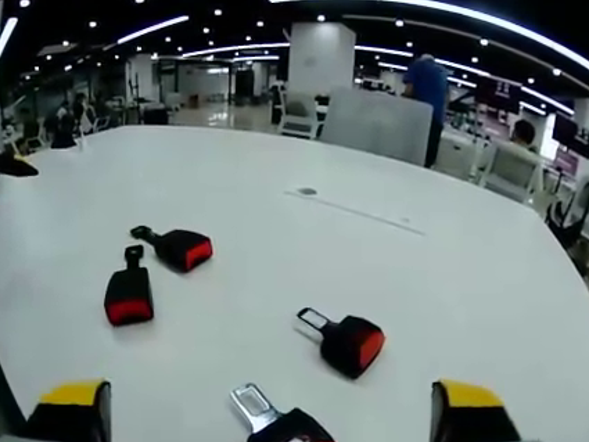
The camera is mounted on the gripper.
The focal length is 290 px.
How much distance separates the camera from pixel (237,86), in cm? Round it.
590 cm

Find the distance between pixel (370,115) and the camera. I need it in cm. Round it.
114 cm

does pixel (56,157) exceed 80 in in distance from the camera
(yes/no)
No

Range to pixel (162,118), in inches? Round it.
193 in

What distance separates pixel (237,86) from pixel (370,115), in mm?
5599 mm

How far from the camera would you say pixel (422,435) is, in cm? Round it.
18 cm

